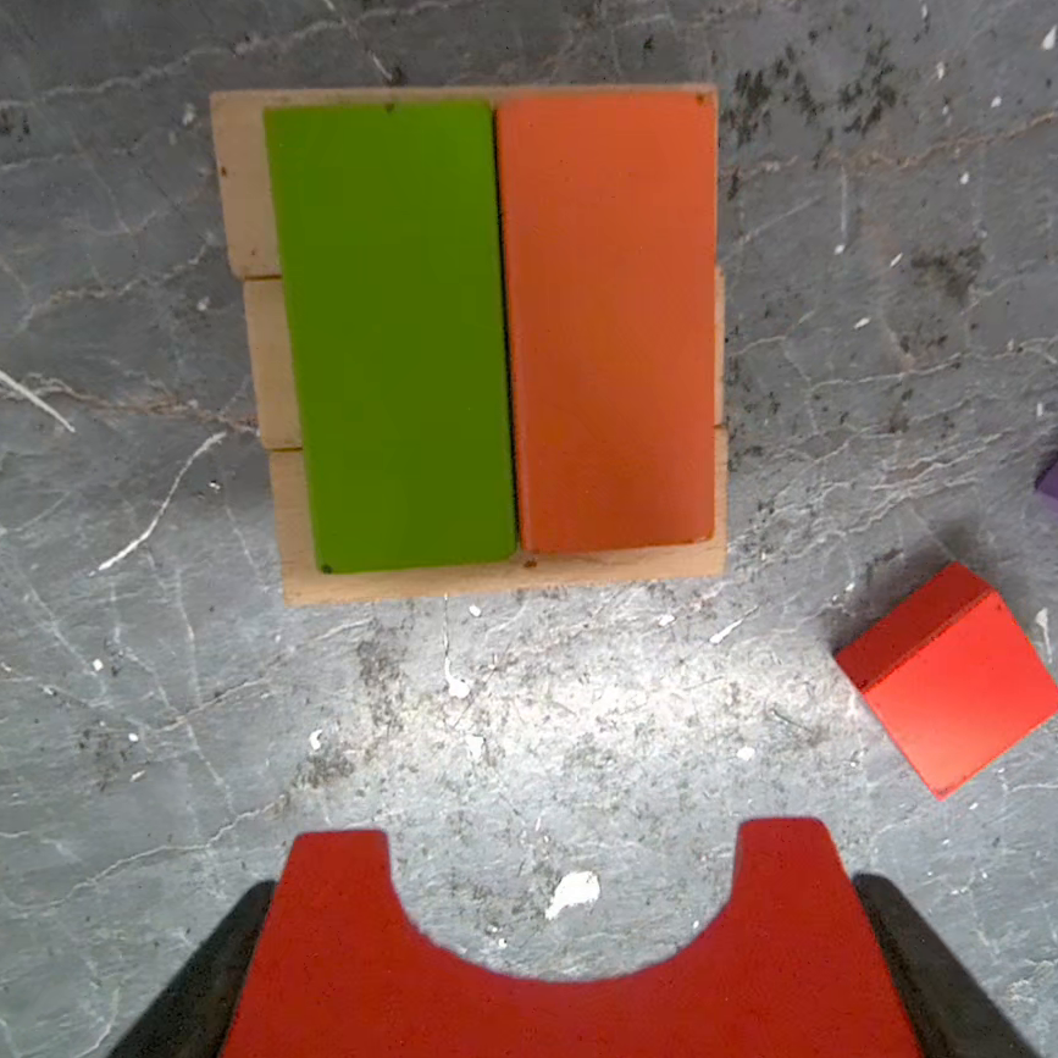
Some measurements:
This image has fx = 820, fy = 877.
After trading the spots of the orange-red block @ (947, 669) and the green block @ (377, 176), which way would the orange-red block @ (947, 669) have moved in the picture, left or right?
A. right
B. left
B
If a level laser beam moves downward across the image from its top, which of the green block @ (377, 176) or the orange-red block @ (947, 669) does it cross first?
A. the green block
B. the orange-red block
A
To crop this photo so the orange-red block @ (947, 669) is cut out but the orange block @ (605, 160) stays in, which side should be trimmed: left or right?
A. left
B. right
B
